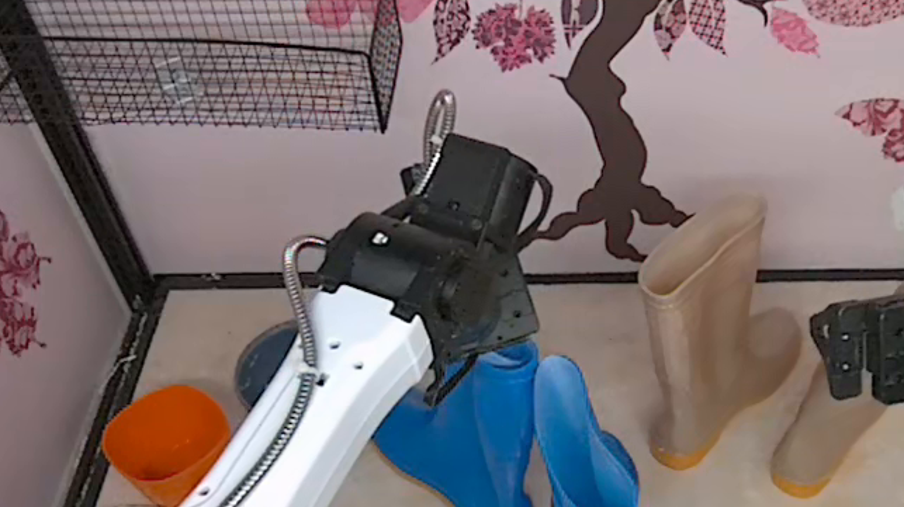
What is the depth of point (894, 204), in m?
0.67
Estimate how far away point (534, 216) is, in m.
0.69
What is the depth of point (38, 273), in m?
1.05
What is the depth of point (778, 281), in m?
1.24
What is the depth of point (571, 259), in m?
1.23
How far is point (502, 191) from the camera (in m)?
0.65
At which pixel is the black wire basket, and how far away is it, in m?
(100, 14), 0.966 m
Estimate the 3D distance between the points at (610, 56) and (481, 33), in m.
0.14
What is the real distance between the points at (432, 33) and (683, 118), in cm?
28.8
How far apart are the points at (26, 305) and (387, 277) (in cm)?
65.6
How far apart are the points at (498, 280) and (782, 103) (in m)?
0.51
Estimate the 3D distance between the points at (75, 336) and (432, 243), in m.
0.67
